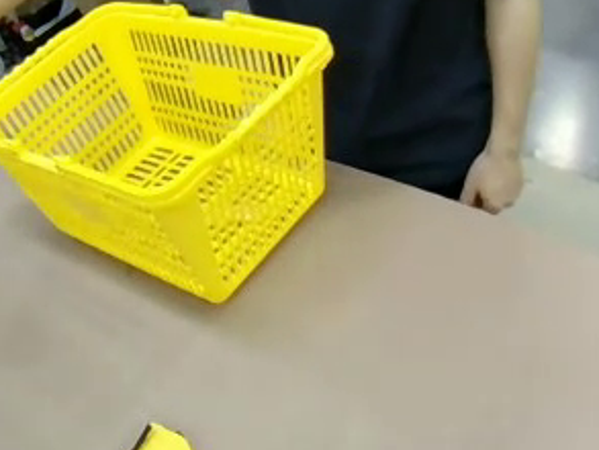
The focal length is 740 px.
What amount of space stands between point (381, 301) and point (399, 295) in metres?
0.02

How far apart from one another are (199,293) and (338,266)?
141 millimetres

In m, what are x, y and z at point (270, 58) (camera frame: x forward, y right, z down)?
(0.753, -0.026, -0.172)

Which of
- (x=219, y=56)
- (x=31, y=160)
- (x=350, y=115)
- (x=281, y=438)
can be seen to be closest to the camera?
(x=281, y=438)

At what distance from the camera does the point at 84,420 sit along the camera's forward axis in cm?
66.7

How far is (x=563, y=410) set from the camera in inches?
22.78

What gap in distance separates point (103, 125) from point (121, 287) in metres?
0.23

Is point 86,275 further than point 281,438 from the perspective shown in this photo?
Yes

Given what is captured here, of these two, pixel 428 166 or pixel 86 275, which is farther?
pixel 428 166

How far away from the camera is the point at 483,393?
60.6 cm

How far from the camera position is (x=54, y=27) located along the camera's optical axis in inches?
123.58

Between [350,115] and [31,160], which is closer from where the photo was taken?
[31,160]

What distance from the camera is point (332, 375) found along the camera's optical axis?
649mm

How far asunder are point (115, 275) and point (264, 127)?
10.50 inches

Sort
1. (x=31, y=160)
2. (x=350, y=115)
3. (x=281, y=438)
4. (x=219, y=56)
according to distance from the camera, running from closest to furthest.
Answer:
(x=281, y=438), (x=31, y=160), (x=219, y=56), (x=350, y=115)

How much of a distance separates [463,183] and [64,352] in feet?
1.87

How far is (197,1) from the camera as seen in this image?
128.39 inches

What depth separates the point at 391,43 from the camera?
84.6cm

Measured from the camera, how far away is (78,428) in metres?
0.66

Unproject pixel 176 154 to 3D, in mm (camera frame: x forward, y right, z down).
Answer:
(926, -153, -91)

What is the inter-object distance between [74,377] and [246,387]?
18.6cm

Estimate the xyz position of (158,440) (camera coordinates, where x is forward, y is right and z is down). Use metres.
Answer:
(0.602, -0.119, 0.183)

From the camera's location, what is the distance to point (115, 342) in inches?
28.77
